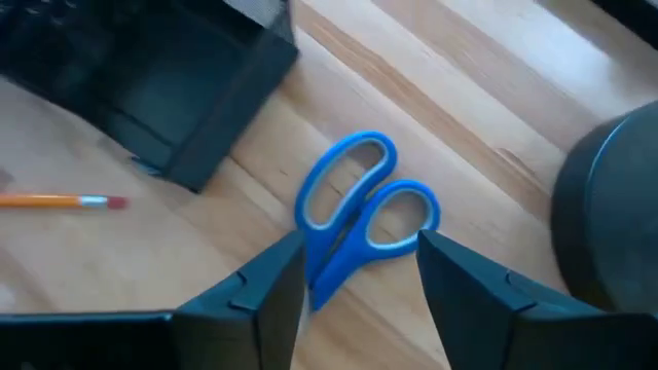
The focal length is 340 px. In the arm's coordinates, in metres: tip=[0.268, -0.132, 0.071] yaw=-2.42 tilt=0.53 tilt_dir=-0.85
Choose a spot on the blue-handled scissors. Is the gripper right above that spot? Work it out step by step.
Blue-handled scissors: pixel (357, 251)
Spot straight below the gripper: (354, 241)
Gap right in the picture ≈ 0.001 m
Gap up in the picture ≈ -0.005 m
Picture right, in the arm's axes = (cos(yaw), sin(yaw)) = (cos(-2.42), sin(-2.42)) = (-0.751, -0.661)
Picture up, in the arm's axes = (-sin(yaw), cos(yaw)) = (0.661, -0.751)
Move = gap right × picture right + gap up × picture up = 0.001 × (-0.751, -0.661) + (-0.005) × (0.661, -0.751) = (-0.004, 0.003) m
New position = tip + move = (0.268, -0.132) + (-0.004, 0.003) = (0.264, -0.129) m
Distance to move = √((-0.004)² + 0.003²) = 0.005 m
Lined up (within 0.02 m)? 0.005 < 0.02, so yes
